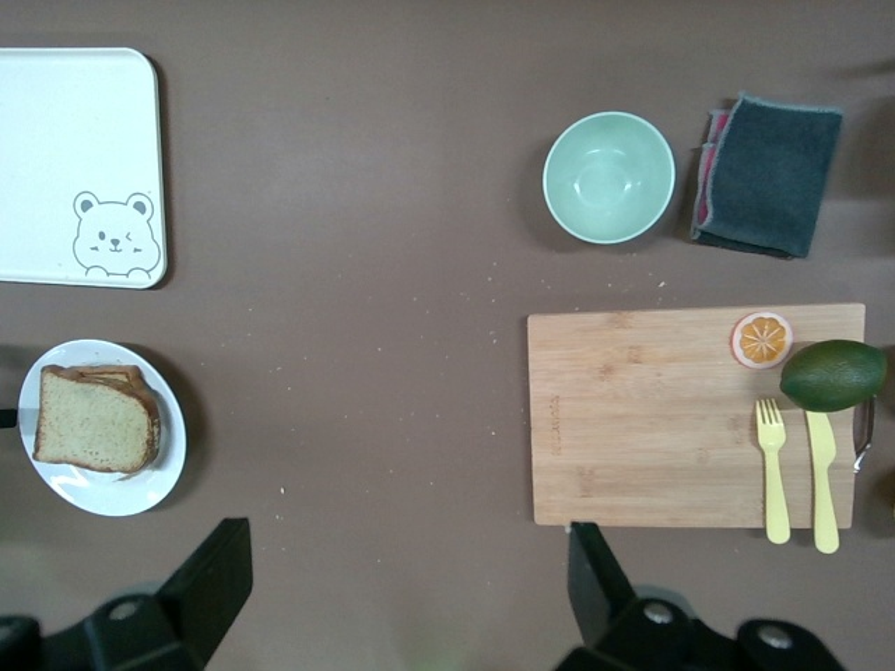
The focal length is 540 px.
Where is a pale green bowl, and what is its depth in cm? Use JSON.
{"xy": [610, 161], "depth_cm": 53.3}
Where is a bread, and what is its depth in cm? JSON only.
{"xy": [98, 418], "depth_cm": 62.0}
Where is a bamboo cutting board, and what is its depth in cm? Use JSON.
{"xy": [645, 441], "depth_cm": 57.6}
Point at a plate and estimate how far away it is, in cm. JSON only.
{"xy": [116, 495], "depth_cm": 67.5}
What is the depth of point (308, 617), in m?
0.693
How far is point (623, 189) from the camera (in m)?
0.538
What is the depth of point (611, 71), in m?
0.538
